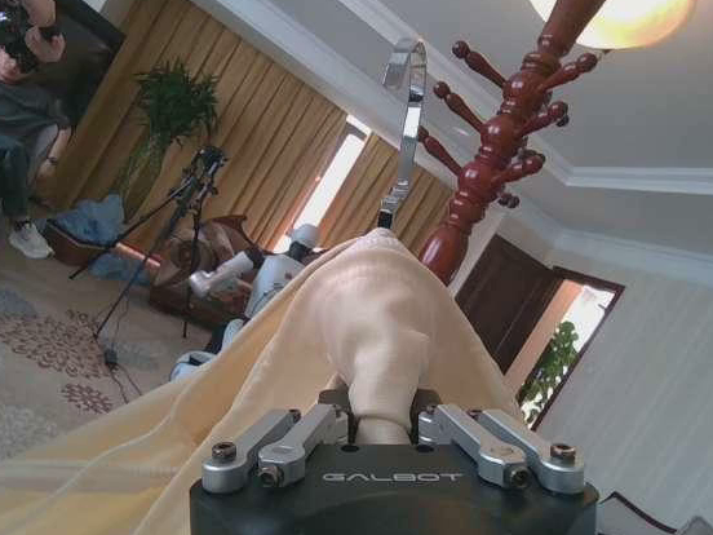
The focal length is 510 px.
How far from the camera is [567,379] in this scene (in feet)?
14.465

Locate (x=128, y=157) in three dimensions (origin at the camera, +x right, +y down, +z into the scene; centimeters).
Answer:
(-202.1, -98.0, 447.5)

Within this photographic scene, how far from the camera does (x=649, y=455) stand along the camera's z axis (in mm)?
3506

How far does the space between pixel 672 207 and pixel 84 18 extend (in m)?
4.256

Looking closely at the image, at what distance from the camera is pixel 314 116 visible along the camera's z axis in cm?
511.2

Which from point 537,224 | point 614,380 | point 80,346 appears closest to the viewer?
point 80,346

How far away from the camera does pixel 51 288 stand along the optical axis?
3006mm

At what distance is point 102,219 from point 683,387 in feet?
14.624

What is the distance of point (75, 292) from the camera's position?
316.8 cm

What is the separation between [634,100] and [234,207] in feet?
11.527

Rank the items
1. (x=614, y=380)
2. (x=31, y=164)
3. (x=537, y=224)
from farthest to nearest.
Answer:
(x=537, y=224) → (x=614, y=380) → (x=31, y=164)

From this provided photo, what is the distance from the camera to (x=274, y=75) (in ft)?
16.102

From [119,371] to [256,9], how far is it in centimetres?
306.9

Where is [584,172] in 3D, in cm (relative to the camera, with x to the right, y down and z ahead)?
(177.0, -73.7, 395.5)

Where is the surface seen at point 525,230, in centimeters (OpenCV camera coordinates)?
(173.3, -37.7, 522.9)

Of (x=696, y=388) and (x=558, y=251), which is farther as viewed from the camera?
(x=558, y=251)

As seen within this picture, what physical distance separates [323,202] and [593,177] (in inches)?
101.84

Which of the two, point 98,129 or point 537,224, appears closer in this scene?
point 98,129

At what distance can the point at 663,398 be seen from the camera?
363.5 cm

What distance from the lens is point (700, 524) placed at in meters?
2.440

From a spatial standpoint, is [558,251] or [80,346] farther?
[558,251]

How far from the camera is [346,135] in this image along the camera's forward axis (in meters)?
5.325

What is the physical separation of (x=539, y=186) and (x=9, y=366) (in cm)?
409.7
